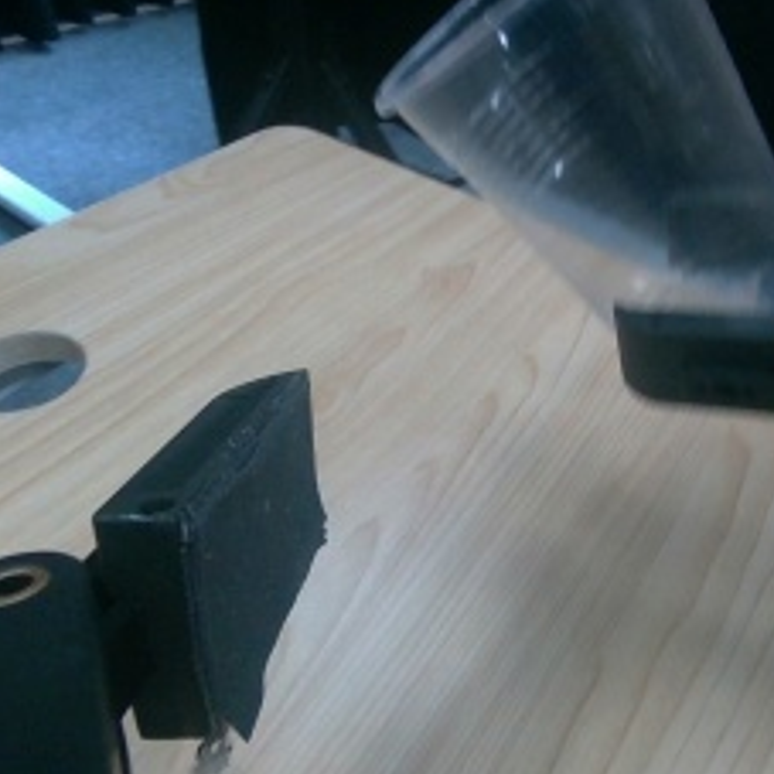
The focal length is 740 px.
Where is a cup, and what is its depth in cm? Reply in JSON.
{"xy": [564, 86], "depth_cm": 13.5}
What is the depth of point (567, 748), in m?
0.222
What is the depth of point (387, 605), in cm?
24.9
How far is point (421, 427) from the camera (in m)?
0.308
